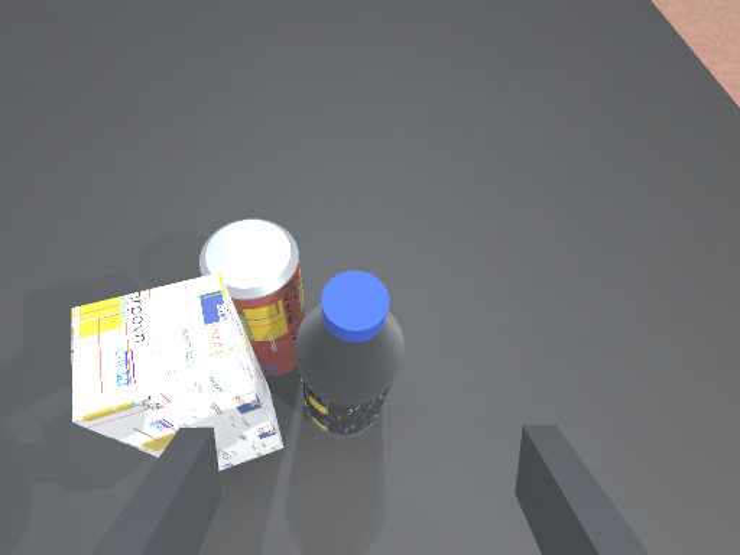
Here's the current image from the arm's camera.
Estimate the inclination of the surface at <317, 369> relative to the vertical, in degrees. 27°
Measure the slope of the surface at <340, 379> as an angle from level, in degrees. 63°
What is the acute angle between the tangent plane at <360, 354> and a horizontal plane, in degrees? 63°
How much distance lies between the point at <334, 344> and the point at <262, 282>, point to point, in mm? 54 millimeters
